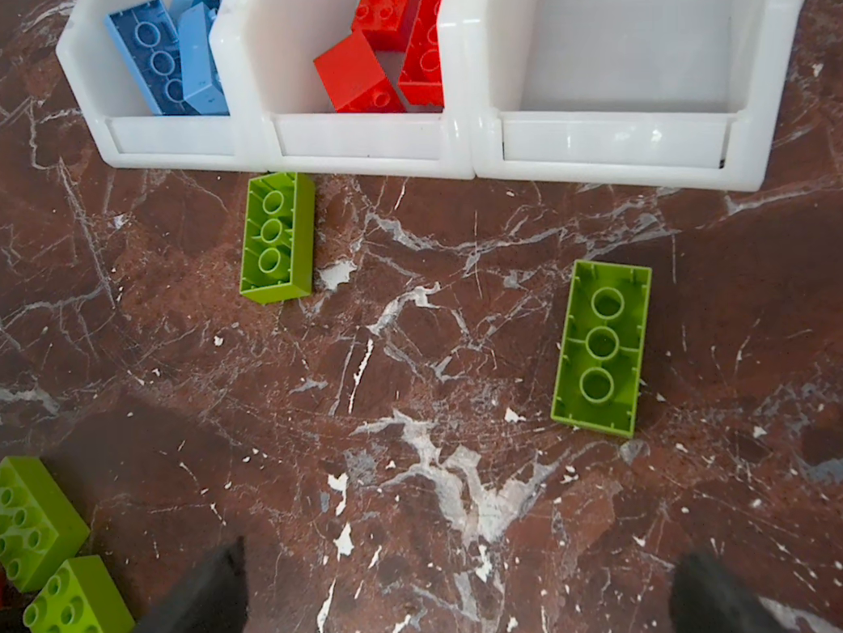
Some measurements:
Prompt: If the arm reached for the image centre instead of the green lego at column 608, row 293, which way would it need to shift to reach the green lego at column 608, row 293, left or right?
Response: right

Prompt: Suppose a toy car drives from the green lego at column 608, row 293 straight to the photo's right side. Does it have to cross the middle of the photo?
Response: no

